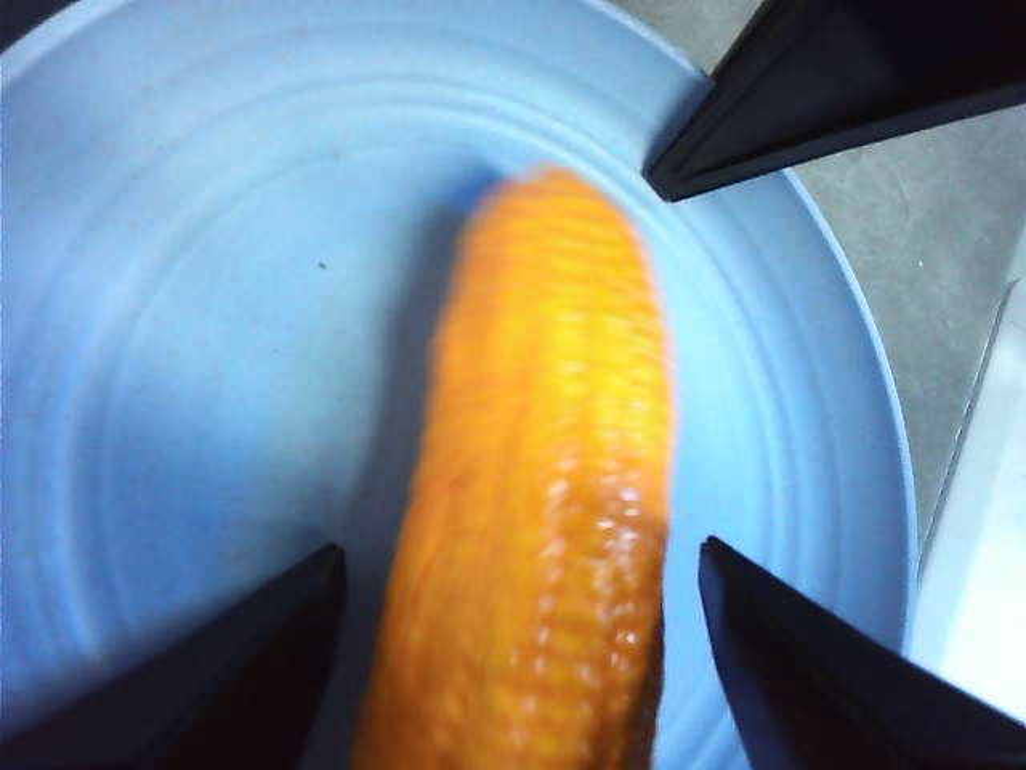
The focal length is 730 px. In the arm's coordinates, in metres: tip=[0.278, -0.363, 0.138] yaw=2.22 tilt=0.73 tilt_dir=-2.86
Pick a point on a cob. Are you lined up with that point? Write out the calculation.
Cob: at (545, 528)
Spot straight below the gripper: (531, 561)
Offset right in the picture ≈ -0.003 m
Offset up in the picture ≈ 0.003 m
Picture right, in the arm's axes = (cos(yaw), sin(yaw)) = (cos(2.22), sin(2.22)) = (-0.605, 0.797)
Picture up, in the arm's axes = (-sin(yaw), cos(yaw)) = (-0.797, -0.605)
Move = offset right × picture right + offset up × picture up = -0.003 × (-0.605, 0.797) + 0.003 × (-0.797, -0.605) = (-0.001, -0.004) m
New position = tip + move = (0.278, -0.363) + (-0.001, -0.004) = (0.277, -0.367) m
Length of the move = √((-0.001)² + (-0.004)²) = 0.004 m
Lined up (within 0.02 m)? 0.004 < 0.02, so yes
